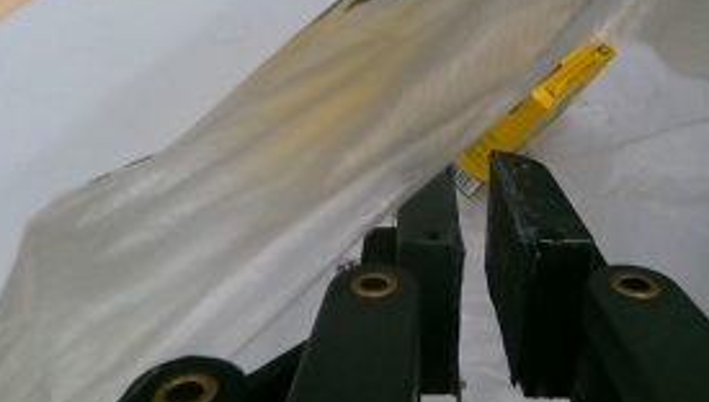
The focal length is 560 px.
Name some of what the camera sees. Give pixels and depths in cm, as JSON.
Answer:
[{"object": "small yellow packet", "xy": [537, 112], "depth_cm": 25.6}]

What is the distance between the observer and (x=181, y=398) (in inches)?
2.49

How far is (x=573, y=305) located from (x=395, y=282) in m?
0.026

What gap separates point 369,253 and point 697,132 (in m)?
0.383

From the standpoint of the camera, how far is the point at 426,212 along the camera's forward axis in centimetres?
9.2

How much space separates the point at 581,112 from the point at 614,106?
29 mm

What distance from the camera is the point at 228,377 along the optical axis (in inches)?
2.50

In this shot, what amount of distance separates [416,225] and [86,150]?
0.952ft

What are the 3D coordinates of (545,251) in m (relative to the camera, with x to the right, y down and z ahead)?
(0.027, 0.007, 0.076)

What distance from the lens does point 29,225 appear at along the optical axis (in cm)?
30.9

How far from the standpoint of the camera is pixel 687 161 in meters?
0.371

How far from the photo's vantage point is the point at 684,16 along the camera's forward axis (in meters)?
0.400

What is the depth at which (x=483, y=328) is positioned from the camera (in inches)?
12.36

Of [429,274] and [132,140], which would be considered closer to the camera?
[429,274]

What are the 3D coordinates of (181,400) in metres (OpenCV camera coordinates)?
(-0.018, 0.022, 0.063)

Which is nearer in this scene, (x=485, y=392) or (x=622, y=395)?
(x=622, y=395)

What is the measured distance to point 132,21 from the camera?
14.34 inches

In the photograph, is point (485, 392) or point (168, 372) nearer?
point (168, 372)
